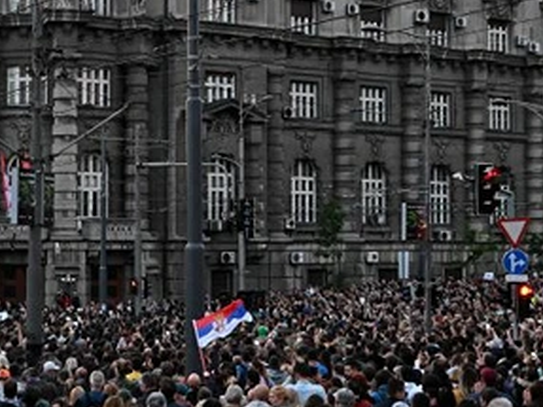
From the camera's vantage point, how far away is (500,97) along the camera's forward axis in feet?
257

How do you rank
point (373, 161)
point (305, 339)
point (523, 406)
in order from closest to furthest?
point (523, 406) → point (305, 339) → point (373, 161)

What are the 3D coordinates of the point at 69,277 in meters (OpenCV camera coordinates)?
(-8.55, 3.15, 58.50)

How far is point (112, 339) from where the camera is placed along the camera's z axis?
32.9 metres

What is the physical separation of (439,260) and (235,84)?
53.0 feet

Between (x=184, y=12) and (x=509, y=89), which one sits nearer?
(x=184, y=12)

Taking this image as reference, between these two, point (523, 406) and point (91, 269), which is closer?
point (523, 406)

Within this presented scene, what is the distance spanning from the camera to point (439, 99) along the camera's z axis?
7667cm

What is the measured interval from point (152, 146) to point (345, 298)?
14.5m

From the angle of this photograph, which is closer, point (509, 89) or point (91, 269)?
point (91, 269)

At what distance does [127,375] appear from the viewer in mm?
19674

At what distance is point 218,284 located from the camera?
6559 centimetres

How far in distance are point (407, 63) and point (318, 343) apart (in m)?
48.9

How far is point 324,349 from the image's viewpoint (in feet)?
77.8

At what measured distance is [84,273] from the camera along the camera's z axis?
59006mm

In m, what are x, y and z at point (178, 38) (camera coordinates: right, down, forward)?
(-4.19, -7.49, 62.93)

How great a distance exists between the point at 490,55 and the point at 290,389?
208 ft

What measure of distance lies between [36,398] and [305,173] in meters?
54.0

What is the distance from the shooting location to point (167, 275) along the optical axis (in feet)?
204

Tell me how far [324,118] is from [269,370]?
5021 cm

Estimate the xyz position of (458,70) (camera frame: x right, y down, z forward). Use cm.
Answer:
(1007, -721, 7686)

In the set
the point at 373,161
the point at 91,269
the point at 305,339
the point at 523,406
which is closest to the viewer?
the point at 523,406

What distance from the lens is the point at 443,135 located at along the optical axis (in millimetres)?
76084
